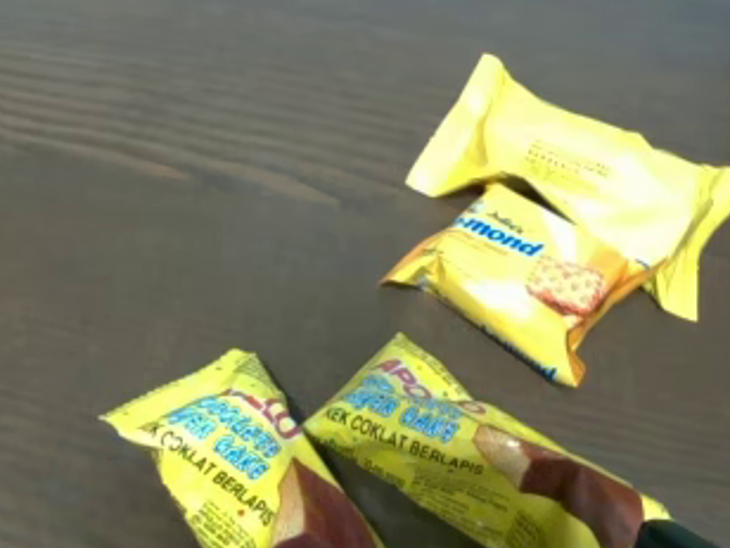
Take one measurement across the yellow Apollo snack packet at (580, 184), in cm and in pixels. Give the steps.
Real size ≈ 11.0 cm
Endpoints: (441, 123), (708, 240)
Apparent size = √((708 - 441)² + (240 - 123)²) = 292 px
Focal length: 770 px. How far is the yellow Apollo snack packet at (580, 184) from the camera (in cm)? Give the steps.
Depth = focal length · real size / apparent size = 770 · 11.0 / 292 = 29.0 cm
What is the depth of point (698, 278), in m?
0.295
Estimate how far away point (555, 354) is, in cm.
25.5
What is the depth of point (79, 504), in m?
0.228
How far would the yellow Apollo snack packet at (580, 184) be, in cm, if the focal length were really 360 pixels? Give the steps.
Depth = focal length · real size / apparent size = 360 · 11.0 / 292 = 13.6 cm
